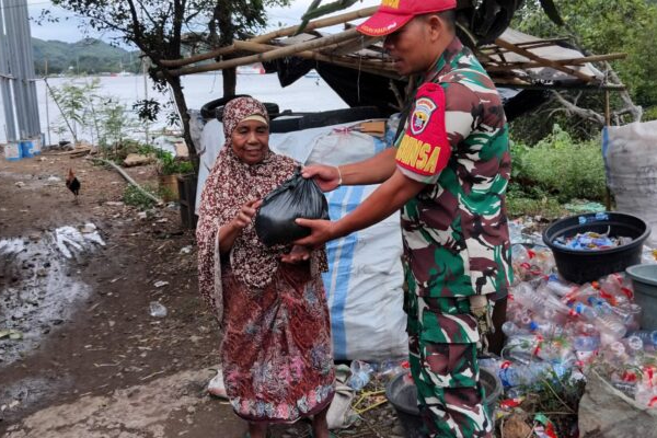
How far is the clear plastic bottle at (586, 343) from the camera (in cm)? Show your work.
Opposite edges: (573, 343), (600, 343)
Real span ≈ 15.6 cm
Span in pixels = 600 − 573 = 27 px
Focal length ≈ 600 px
Distance from the camera = focal length × real span / span in pixels = 600 × 15.6 / 27 = 346.7 cm
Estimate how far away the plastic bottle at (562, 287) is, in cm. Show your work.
Opposite edges: (546, 276), (573, 293)
Real span ≈ 21.6 cm
Span in pixels = √((573 − 546)² + (293 − 276)²) = 32 px
Distance from the camera = focal length × real span / span in pixels = 600 × 21.6 / 32 = 405.0 cm
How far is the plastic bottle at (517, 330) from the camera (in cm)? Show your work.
Opposite edges: (503, 331), (529, 330)
Real span ≈ 16.4 cm
Span in pixels = √((529 − 503)² + (331 − 330)²) = 26 px
Distance from the camera = focal length × real span / span in pixels = 600 × 16.4 / 26 = 378.5 cm
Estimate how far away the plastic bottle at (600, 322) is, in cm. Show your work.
Opposite edges: (575, 303), (625, 334)
Real span ≈ 34.7 cm
Span in pixels = √((625 − 575)² + (334 − 303)²) = 59 px
Distance from the camera = focal length × real span / span in pixels = 600 × 34.7 / 59 = 352.9 cm
